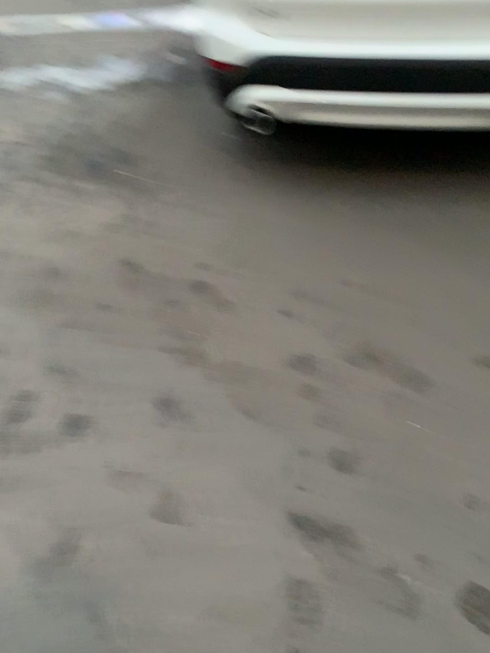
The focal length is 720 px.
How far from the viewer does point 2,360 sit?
6.94ft

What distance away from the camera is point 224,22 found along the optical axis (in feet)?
8.98

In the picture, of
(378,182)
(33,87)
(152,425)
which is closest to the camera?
(152,425)

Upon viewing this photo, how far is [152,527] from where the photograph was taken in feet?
5.28

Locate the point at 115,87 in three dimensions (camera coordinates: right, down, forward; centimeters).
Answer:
(-75, -138, 414)

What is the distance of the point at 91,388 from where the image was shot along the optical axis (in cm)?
200

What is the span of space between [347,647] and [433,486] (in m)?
0.44

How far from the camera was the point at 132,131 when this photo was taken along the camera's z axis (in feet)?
11.8

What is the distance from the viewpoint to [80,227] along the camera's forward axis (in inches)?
109

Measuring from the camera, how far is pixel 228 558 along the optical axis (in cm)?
153

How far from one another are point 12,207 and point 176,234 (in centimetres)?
75

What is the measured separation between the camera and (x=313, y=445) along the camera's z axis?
5.82 ft

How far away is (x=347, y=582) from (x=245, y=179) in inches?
77.5

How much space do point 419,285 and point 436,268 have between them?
0.41 feet

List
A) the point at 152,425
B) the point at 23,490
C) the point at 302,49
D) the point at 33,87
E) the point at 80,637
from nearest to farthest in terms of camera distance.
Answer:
the point at 80,637, the point at 23,490, the point at 152,425, the point at 302,49, the point at 33,87

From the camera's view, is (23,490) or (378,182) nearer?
(23,490)

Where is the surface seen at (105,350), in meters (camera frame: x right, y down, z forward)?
(-0.41, 0.07, 2.14)

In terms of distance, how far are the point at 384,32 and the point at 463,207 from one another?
707 millimetres

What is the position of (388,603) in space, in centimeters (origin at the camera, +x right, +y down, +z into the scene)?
(28, 55, 143)

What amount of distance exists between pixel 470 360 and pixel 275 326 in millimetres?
574

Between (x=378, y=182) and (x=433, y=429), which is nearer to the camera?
(x=433, y=429)

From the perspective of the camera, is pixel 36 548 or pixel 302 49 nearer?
pixel 36 548

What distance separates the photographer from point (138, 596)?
1.47 meters
